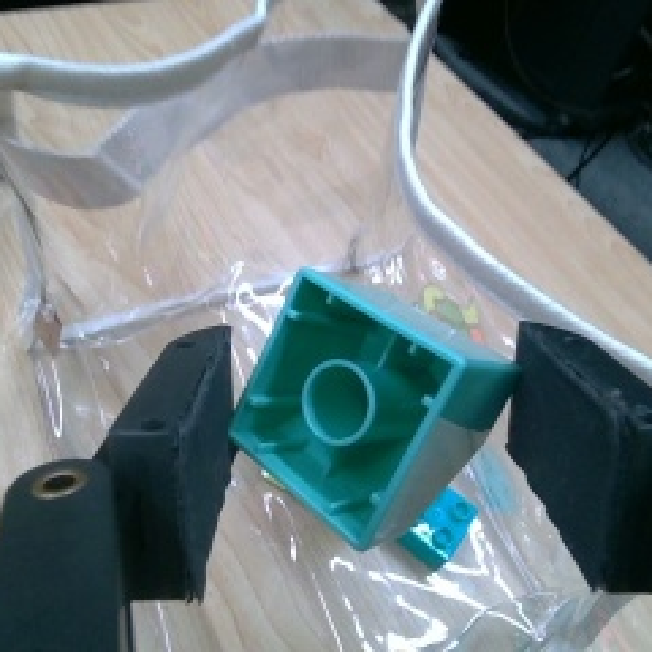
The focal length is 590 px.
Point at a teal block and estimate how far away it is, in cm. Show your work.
Location: (433, 539)
Edge pixels: (419, 556), (467, 500)
Span in pixels = sqrt((467 - 419)**2 + (556 - 500)**2) = 74 px
True span ~ 3.4 cm
Distance = focal length * true span / span in pixels = 590 * 3.4 / 74 = 27.1 cm
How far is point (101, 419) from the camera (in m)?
0.298
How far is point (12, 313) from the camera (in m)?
0.328
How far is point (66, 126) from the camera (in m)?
0.428
